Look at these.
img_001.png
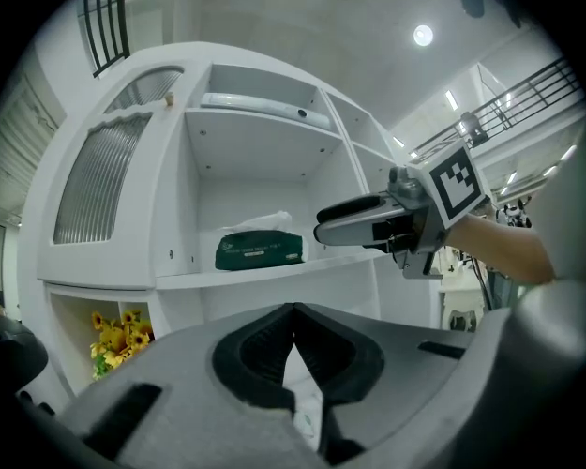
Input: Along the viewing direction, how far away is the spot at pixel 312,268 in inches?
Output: 8.6in
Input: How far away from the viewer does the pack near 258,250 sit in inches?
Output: 8.5in
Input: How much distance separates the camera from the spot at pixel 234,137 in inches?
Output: 11.2in
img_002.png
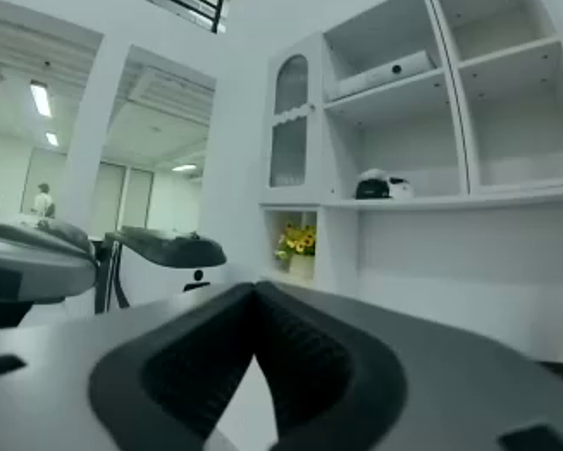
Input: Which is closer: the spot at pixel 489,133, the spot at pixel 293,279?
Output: the spot at pixel 489,133
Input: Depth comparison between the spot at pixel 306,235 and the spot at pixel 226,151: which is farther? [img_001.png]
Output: the spot at pixel 306,235
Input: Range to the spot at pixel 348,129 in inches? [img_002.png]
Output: 35.4in
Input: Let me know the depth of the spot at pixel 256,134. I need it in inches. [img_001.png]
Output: 11.4in
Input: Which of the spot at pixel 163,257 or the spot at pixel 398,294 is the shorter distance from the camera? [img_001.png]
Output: the spot at pixel 163,257
